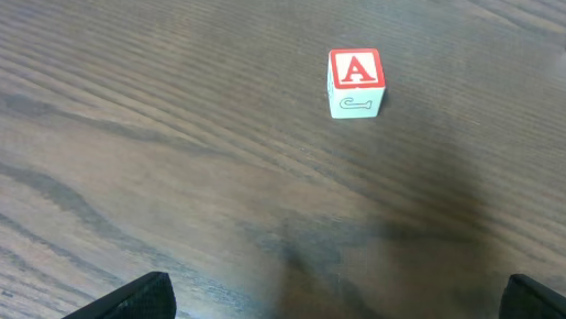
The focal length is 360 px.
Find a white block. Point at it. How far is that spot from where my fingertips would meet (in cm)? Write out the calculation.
Where the fingertips would meet: at (331, 292), depth ≈ 9.5 cm
White block: at (355, 75), depth ≈ 20.5 cm
Forward = object depth - fingertip depth = 20.5 - 9.5 = 11.0 cm
Right of the fingertips ≈ 1.2 cm
Down from the fingertips ≈ -8.6 cm
Straight-line distance = √(forward² + right² + down²) = √(11.0² + 1.2² + (-8.6)²) = 14.0 cm
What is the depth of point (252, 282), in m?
0.181
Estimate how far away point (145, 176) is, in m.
0.201
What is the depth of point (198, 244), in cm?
18.7
